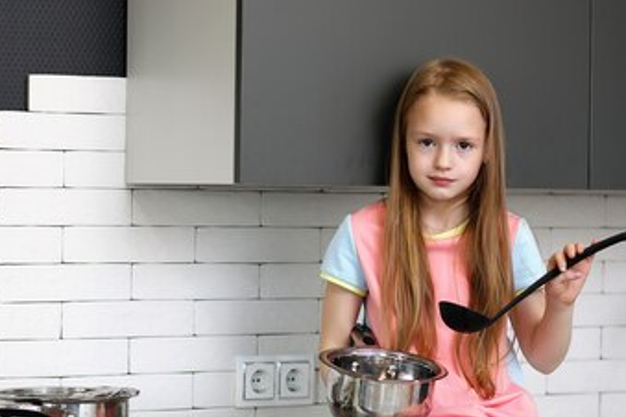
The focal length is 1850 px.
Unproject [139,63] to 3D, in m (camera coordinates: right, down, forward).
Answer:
(-0.33, -0.28, 3.54)

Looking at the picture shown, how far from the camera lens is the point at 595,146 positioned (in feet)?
11.8

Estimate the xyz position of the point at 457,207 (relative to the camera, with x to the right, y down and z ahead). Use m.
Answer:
(0.26, 0.00, 3.42)

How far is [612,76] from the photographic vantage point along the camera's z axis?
360 cm

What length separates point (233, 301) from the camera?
371cm

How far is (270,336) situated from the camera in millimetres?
3753

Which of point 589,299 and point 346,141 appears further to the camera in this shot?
point 589,299

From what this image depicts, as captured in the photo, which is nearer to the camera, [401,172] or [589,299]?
[401,172]

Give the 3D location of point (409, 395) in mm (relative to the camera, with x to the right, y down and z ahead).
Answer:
(164, 320, 3162)

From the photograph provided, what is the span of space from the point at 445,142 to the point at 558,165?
339mm

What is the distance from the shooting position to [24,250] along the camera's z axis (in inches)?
137

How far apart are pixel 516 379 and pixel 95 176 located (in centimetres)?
90

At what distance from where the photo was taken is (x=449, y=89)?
3284 mm

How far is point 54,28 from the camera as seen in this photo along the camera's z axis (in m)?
3.54

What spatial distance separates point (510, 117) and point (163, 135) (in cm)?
65

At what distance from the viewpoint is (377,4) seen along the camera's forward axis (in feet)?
11.0

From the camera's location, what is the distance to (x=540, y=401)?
4.07 meters

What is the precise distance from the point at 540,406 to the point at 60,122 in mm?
1274

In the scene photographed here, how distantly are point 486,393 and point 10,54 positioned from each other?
110 cm

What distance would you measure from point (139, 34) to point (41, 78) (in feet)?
0.68

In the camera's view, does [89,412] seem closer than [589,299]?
Yes
